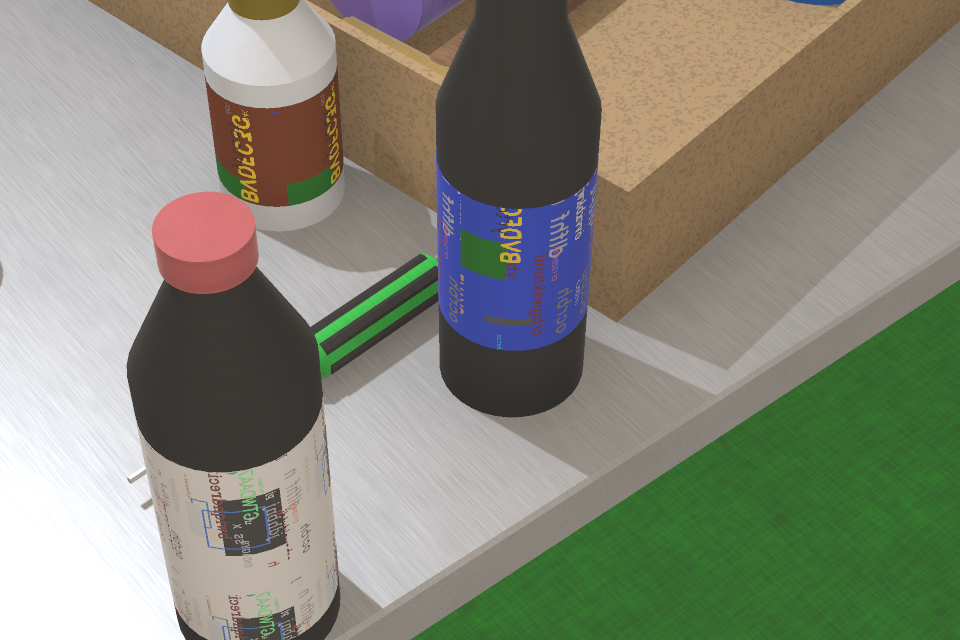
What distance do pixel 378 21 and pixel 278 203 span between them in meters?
0.139

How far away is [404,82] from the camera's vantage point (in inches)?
29.92

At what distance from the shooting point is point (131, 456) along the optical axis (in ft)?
2.300

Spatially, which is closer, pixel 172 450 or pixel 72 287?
pixel 172 450

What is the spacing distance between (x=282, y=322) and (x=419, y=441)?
17.7 centimetres

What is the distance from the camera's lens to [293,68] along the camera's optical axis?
732 millimetres

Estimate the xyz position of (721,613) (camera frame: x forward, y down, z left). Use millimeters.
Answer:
(1621, 269, -221)

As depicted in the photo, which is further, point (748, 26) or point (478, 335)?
point (748, 26)

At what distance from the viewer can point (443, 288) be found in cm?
68.8

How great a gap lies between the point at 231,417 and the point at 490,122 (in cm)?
14.7

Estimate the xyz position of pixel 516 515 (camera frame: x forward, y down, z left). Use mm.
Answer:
(682, 75, -14)

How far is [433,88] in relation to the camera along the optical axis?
0.748m

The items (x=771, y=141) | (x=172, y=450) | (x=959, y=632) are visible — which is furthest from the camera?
(x=959, y=632)

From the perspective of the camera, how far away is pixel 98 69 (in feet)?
2.852

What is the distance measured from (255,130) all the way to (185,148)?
9.1cm

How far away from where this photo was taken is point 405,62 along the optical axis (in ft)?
2.476

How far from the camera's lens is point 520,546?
68.9cm
